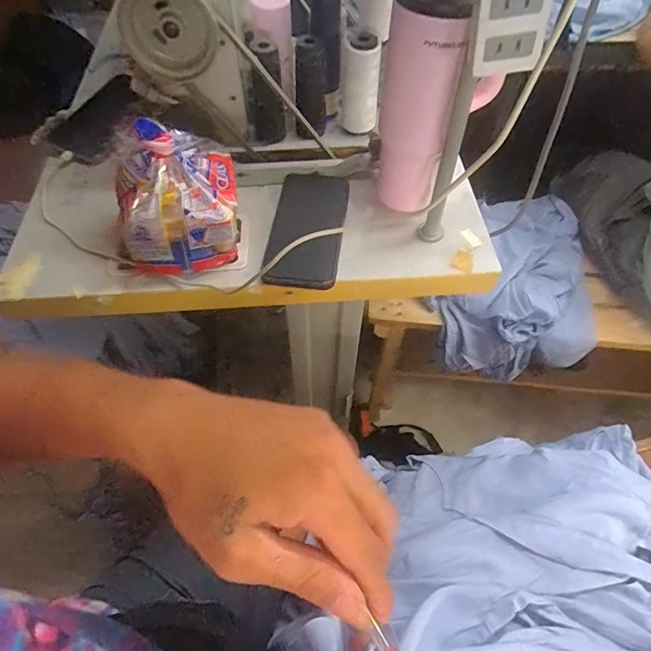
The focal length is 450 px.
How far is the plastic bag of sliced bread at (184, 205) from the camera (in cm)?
45.5
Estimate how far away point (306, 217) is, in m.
0.504
